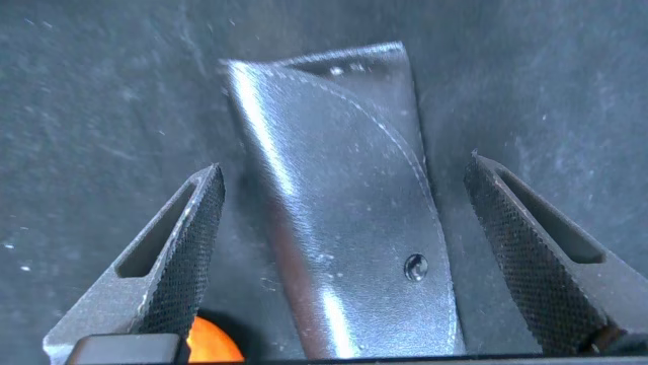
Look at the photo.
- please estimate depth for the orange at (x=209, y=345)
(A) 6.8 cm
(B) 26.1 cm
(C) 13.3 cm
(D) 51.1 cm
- C
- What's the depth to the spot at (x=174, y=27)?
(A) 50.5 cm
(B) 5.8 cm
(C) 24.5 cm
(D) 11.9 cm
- D
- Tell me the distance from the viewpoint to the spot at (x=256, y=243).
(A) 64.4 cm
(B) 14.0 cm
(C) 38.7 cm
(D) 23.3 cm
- B
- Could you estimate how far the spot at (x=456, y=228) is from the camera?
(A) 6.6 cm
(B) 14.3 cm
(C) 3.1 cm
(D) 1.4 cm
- B
